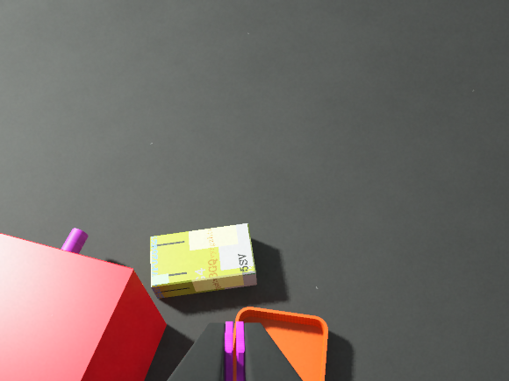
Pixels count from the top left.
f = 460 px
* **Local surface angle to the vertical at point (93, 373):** 0 deg
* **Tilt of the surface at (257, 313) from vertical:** 5 deg
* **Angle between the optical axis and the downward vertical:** 36 deg
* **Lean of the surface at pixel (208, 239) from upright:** 90 deg
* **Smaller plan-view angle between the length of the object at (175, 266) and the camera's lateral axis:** 8 deg
